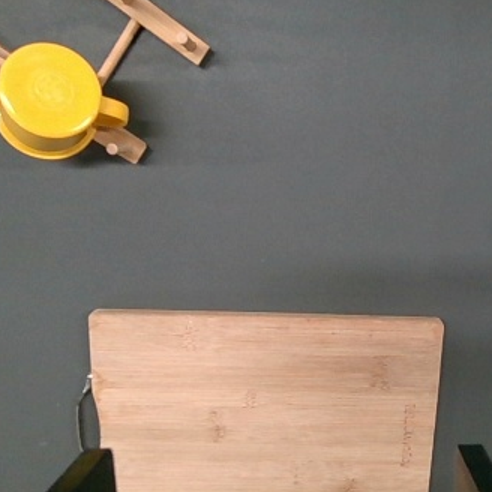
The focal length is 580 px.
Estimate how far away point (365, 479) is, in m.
0.586
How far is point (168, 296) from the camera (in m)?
0.545
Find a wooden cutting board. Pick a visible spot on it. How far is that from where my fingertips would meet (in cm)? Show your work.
Where the fingertips would meet: at (287, 484), depth: about 16.4 cm
Wooden cutting board: at (251, 423), depth: about 56.7 cm
Ahead = object depth - fingertip depth = 56.7 - 16.4 = 40.3 cm
Right of the fingertips: about -6.1 cm
Down from the fingertips: about 9.3 cm
Total distance = sqrt(ahead^2 + right^2 + down^2) = sqrt(40.3^2 + (-6.1)^2 + 9.3^2) = 41.8 cm
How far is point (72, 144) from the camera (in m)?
0.460
